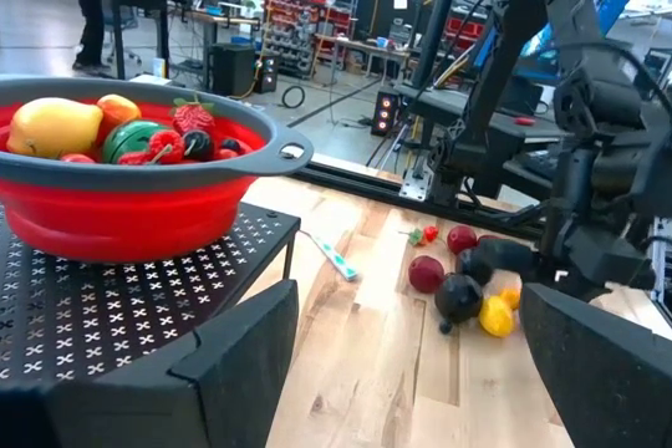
If arms enter from the left and right edges of the photo and the nearer arm always does the grasp, should the left arm take the yellow fruit near (495, 315)?
No
If the gripper's lateral error is its position minus the berry near (458, 299)'s, with leftward positive in the camera view, is that error negative or positive?
Positive
If the camera rolled a full turn around its lens axis, which side of the image would the yellow fruit near (495, 315) be on, left or right?
Right
